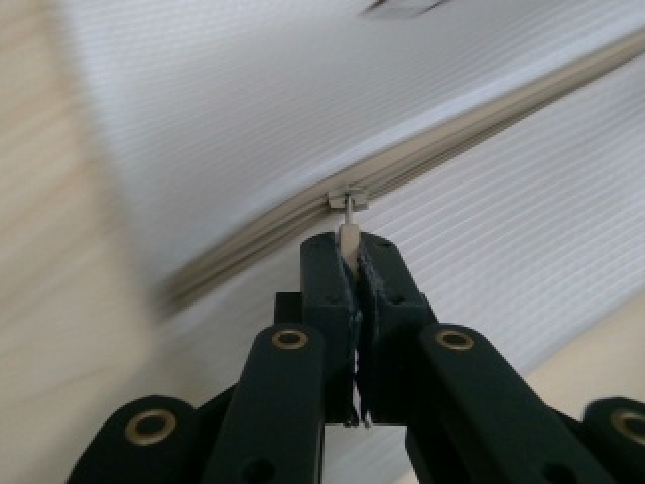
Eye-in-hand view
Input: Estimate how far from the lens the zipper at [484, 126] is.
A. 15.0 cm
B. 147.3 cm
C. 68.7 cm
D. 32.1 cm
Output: A. 15.0 cm
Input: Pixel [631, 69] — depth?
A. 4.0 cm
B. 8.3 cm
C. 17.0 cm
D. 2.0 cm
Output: C. 17.0 cm
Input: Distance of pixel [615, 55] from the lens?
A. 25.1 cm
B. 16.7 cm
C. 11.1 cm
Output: B. 16.7 cm
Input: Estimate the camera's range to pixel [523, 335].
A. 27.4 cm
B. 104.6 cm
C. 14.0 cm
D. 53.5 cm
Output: C. 14.0 cm
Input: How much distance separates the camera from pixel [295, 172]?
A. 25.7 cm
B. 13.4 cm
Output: B. 13.4 cm
